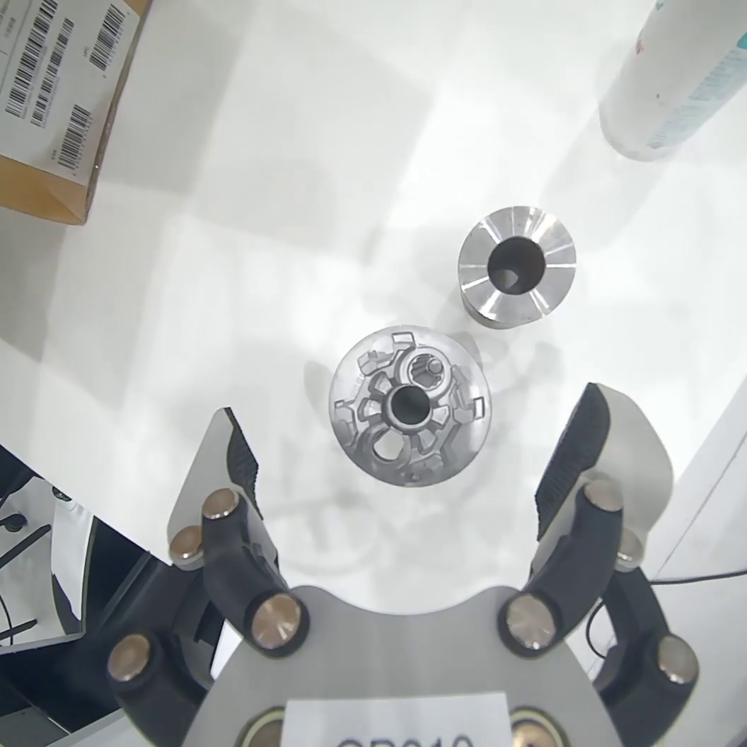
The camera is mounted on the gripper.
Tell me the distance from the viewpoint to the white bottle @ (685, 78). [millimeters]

91

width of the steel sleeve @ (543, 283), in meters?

0.038

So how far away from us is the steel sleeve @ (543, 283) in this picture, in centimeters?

10.7

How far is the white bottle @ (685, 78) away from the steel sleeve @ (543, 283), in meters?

0.074

